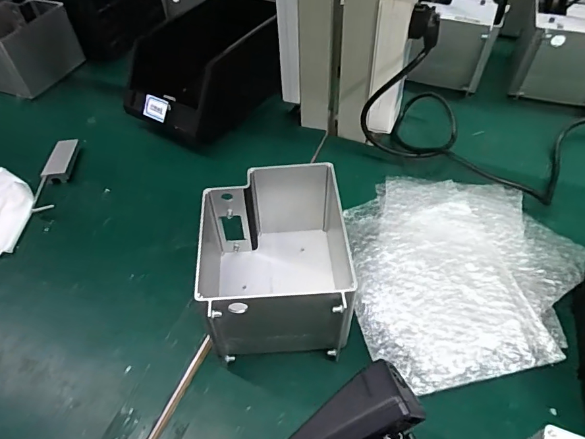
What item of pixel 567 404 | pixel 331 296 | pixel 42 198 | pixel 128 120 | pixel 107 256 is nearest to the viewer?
pixel 331 296

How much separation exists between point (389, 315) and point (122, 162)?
1.344 ft

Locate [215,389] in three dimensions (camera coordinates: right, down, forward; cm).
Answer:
(-7.1, 15.6, 38.4)

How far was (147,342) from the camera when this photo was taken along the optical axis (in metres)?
0.41

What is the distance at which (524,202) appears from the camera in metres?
0.51

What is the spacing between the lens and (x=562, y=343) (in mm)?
405

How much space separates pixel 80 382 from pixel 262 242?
231mm

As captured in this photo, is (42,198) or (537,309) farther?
(42,198)

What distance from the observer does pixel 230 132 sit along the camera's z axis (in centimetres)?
59.3

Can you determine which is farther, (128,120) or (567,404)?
(128,120)

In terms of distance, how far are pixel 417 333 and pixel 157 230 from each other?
0.31m

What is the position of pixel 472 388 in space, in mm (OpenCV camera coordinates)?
(161, 151, 388)

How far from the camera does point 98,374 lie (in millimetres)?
392

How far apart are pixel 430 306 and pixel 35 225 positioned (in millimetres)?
473

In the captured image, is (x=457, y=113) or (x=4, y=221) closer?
(x=4, y=221)

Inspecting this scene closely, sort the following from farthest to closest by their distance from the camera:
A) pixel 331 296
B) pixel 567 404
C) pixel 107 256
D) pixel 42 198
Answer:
pixel 42 198
pixel 107 256
pixel 567 404
pixel 331 296

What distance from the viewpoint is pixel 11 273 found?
470mm

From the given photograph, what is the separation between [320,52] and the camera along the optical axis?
0.53 metres

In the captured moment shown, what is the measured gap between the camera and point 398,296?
16.68 inches

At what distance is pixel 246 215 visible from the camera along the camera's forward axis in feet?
1.43

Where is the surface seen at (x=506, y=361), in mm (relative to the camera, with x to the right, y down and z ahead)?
(183, 122, 373)

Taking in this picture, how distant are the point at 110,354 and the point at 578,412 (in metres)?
0.42

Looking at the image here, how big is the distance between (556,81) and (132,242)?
2.031ft
